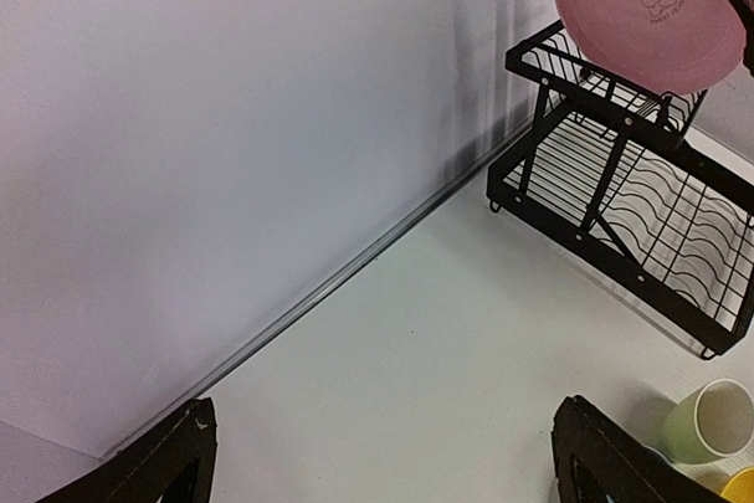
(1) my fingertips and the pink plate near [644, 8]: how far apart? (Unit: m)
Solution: 0.42 m
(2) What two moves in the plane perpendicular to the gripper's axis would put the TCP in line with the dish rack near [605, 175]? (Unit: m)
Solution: right: 0.23 m; down: 0.05 m
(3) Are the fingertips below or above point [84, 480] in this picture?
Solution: above
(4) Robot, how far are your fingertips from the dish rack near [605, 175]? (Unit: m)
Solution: 0.40 m
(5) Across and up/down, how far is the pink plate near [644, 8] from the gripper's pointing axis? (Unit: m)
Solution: right: 0.25 m; up: 0.13 m
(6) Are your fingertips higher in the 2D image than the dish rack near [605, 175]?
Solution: no
